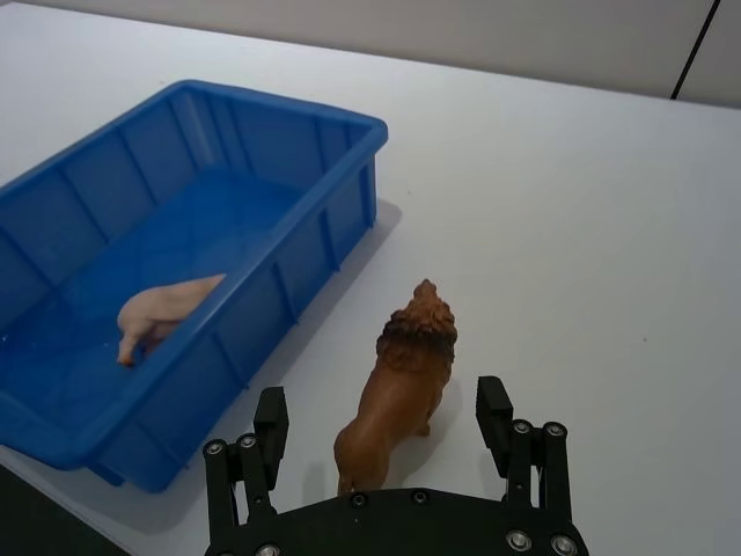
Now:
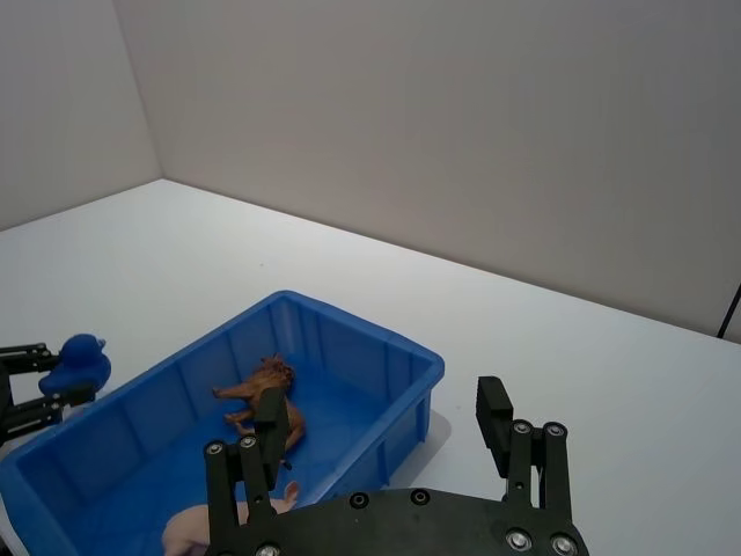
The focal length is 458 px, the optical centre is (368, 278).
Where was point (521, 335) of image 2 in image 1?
[468, 118]
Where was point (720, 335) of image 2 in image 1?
[674, 95]
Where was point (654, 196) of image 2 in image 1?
out of view
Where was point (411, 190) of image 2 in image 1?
out of view
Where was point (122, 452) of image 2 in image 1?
[14, 279]
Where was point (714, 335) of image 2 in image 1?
[668, 96]
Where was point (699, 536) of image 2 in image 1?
[655, 270]
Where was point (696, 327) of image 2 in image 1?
[648, 89]
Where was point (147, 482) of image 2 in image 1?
[58, 310]
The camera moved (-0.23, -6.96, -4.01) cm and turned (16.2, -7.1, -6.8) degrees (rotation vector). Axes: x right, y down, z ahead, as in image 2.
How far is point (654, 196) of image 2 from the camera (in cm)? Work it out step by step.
Same point in image 1: out of view, so can't triangulate
Depth by eye: about 42.6 cm
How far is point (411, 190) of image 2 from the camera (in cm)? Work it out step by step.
Same point in image 1: out of view, so can't triangulate
Depth by eye: about 59.0 cm
